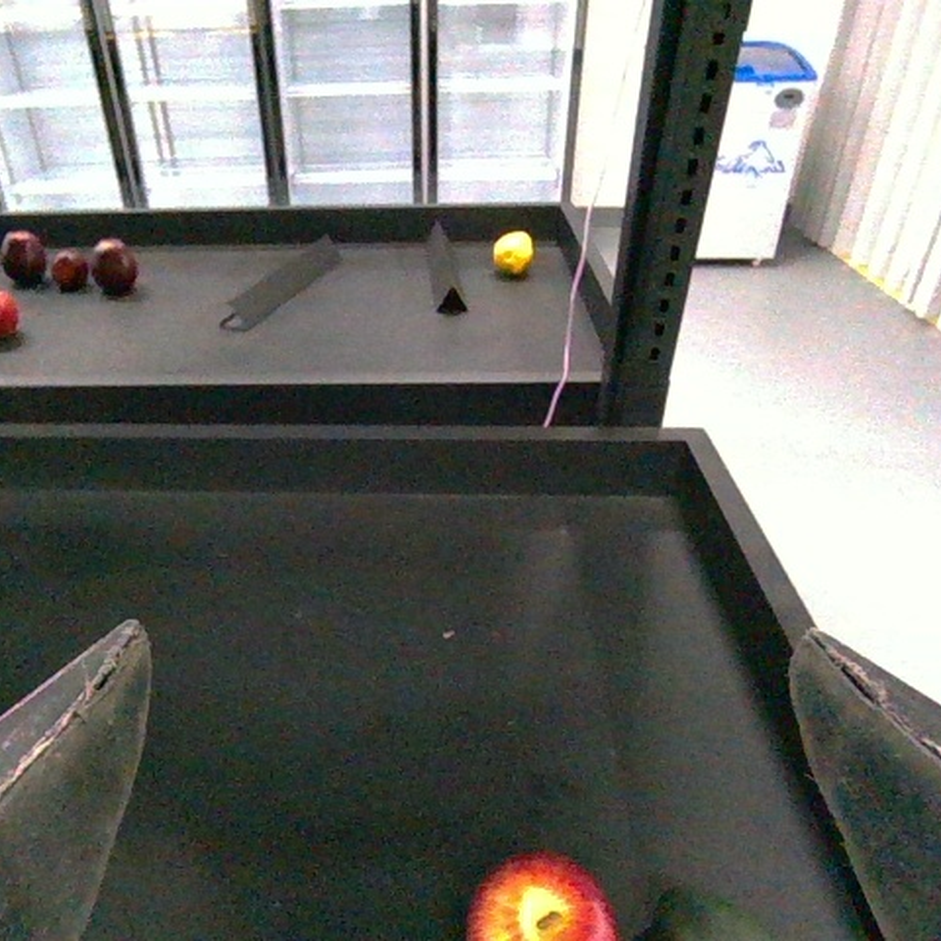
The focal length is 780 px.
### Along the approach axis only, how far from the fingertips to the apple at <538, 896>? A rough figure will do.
In the pointing direction, the distance still to close between the jaws and the apple at <538, 896> is 17 cm.

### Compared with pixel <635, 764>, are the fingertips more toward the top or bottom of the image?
The fingertips are nearer the top of the image than pixel <635, 764>.

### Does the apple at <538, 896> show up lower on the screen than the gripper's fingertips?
Yes.

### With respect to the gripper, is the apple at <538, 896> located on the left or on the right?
The side of the gripper that the apple at <538, 896> is on is the right.

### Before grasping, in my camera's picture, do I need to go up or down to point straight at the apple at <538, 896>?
As shown by the wrist cam, the gripper reaches the apple at <538, 896> in aim by moving down.

